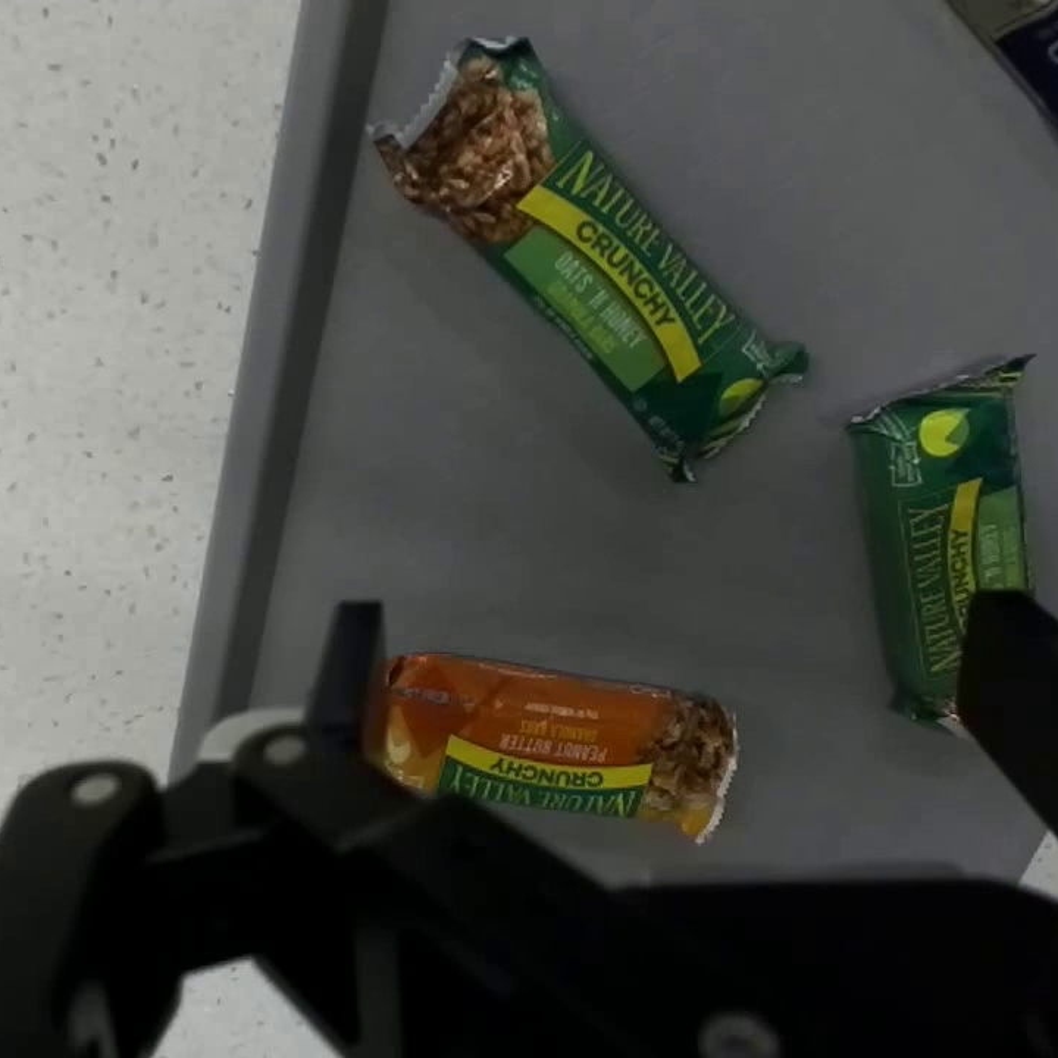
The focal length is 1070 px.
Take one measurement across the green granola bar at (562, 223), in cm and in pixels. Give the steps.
Physical size ~ 12.4 cm
Edge pixels: (437, 89), (748, 422)
Size in pixels = sqrt((748 - 437)**2 + (422 - 89)**2) = 456 px
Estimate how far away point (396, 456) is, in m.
0.32
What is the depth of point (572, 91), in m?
0.28
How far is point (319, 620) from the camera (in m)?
0.34
